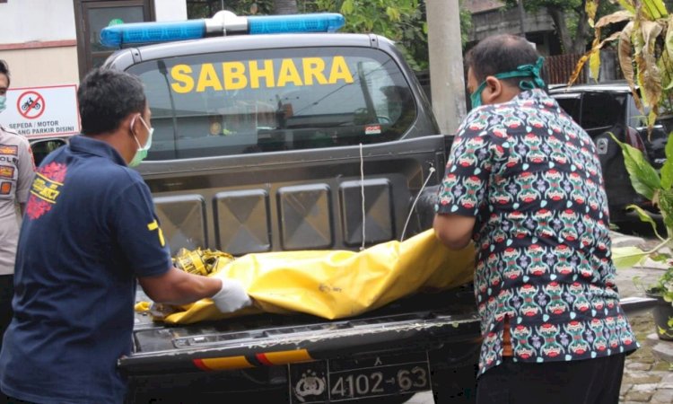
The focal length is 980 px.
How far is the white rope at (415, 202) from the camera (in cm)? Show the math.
Opposite edges: (433, 166), (399, 239)
Actual size ≈ 40.7 cm
Size in pixels = √((433 - 399)² + (239 - 166)²) = 81 px
Depth = focal length × actual size / size in pixels = 980 × 40.7 / 81 = 492.4 cm
